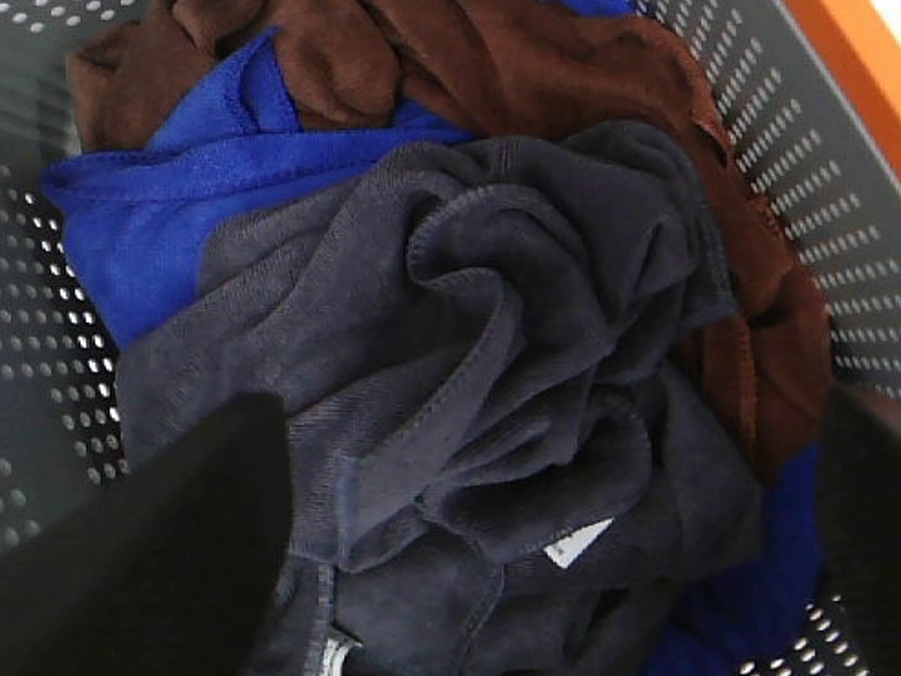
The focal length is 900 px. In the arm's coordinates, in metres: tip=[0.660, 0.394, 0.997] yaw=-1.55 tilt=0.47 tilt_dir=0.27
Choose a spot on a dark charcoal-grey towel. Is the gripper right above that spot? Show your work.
Dark charcoal-grey towel: pixel (500, 348)
Where the gripper would land: (602, 364)
Error right in the picture ≈ -0.028 m
Error up in the picture ≈ 0.006 m
Picture right, in the arm's axes = (cos(yaw), sin(yaw)) = (cos(-1.55), sin(-1.55)) = (0.021, -1.000)
Picture up, in the arm's axes = (-sin(yaw), cos(yaw)) = (1.000, 0.021)
Move = error right · picture right + error up · picture up = -0.028 · (0.021, -1.000) + 0.006 · (1.000, 0.021) = (0.005, 0.028) m
New position = tip + move = (0.660, 0.394) + (0.005, 0.028) = (0.665, 0.422) m
Length of the move = √(0.005² + 0.028²) = 0.028 m
Lined up (within 0.02 m)? 0.028 ≥ 0.02, so no
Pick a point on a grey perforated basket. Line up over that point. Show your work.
Grey perforated basket: pixel (737, 57)
Where the gripper would land: (602, 364)
Error right in the picture ≈ 0.041 m
Error up in the picture ≈ 0.095 m
Picture right, in the arm's axes = (cos(yaw), sin(yaw)) = (cos(-1.55), sin(-1.55)) = (0.021, -1.000)
Picture up, in the arm's axes = (-sin(yaw), cos(yaw)) = (1.000, 0.021)
Move = error right · picture right + error up · picture up = 0.041 · (0.021, -1.000) + 0.095 · (1.000, 0.021) = (0.096, -0.039) m
New position = tip + move = (0.660, 0.394) + (0.096, -0.039) = (0.756, 0.355) m
Length of the move = √(0.096² + (-0.039)²) = 0.104 m
Lined up before moving (within 0.02 m)? 0.104 ≥ 0.02, so no
